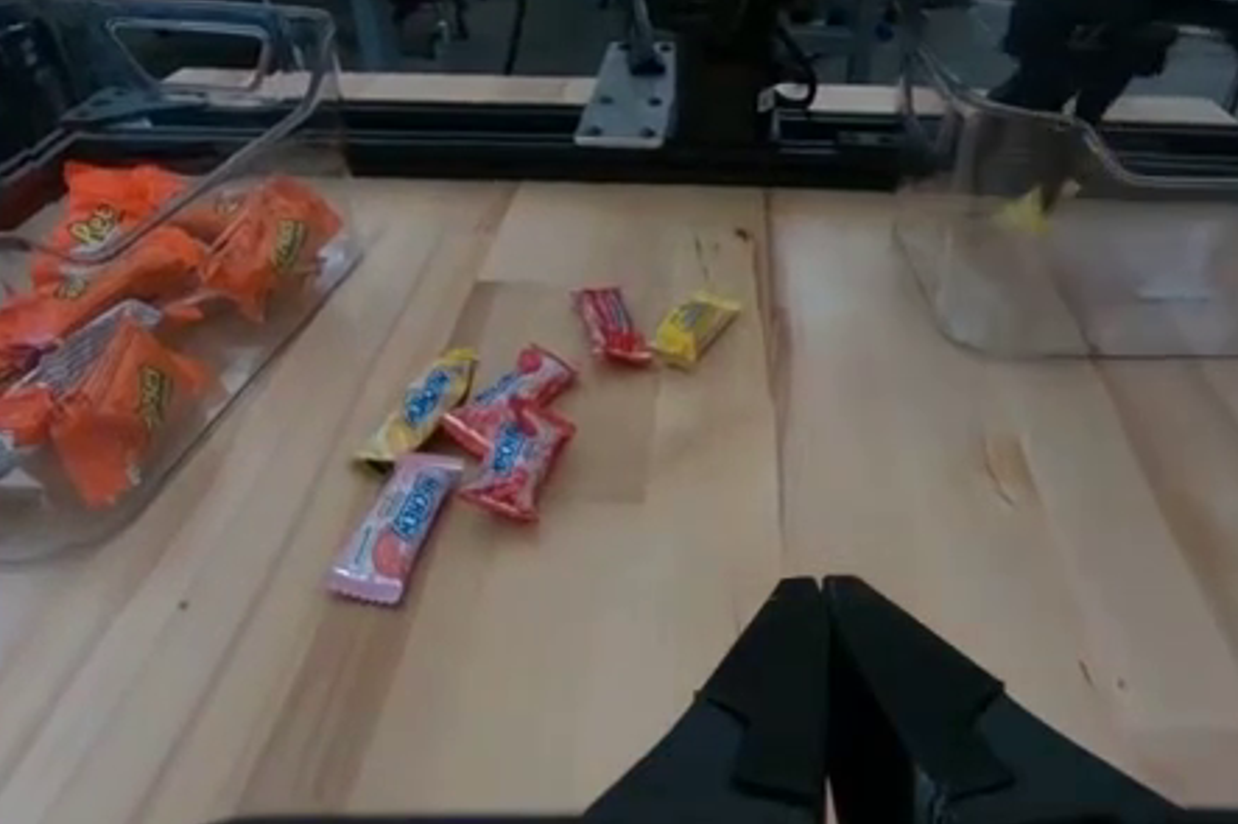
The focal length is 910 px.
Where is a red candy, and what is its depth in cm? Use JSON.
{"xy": [535, 431], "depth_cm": 32.4}
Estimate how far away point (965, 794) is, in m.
0.059
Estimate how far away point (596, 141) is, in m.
0.509
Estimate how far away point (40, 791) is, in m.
0.224
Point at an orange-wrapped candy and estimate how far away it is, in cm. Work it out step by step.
Pixel: (143, 384)
Opposite edges: (70, 481), (166, 347)
Size in the image = √((166 - 70)² + (481 - 347)²) = 165 px
Actual size ≈ 5.8 cm
Depth = focal length × actual size / size in the image = 910 × 5.8 / 165 = 32.0 cm
